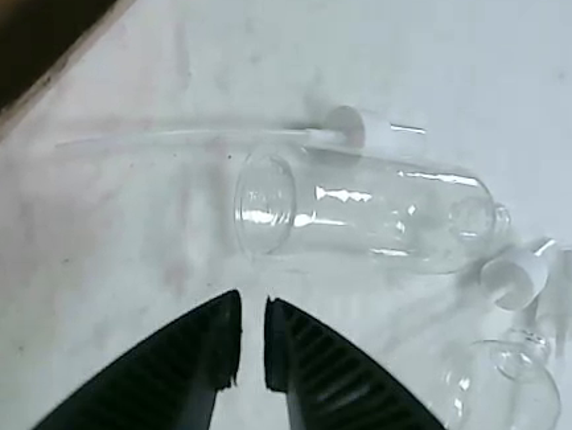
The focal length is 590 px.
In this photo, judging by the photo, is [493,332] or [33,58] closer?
[33,58]

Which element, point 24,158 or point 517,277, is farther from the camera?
point 517,277

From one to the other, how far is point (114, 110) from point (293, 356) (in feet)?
0.349

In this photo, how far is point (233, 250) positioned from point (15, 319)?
0.069m

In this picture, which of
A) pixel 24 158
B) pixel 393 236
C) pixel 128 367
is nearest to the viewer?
pixel 128 367

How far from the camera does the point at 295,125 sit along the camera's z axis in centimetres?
22.6

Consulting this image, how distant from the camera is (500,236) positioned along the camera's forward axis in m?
0.282

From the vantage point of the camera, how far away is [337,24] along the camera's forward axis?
255 millimetres

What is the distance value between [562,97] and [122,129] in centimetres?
27.5

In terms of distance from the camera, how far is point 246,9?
22.7 centimetres

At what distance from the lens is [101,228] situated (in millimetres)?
172

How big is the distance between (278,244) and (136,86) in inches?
2.76

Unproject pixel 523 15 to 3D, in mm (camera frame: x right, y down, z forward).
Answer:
(139, -116, 352)

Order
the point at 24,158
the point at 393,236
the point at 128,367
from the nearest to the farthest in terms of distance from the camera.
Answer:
the point at 128,367 < the point at 24,158 < the point at 393,236

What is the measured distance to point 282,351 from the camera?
12.2 centimetres

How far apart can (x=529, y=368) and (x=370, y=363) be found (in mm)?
185

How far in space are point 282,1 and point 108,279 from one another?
0.440 feet

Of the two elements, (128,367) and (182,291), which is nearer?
(128,367)

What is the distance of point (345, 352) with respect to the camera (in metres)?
0.117

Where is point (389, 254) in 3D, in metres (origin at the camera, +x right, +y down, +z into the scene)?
(0.041, 0.016, 0.236)

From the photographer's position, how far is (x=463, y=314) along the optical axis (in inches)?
9.99

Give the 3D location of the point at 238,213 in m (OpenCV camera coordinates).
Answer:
(-0.016, 0.000, 0.200)

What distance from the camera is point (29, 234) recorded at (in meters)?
0.161
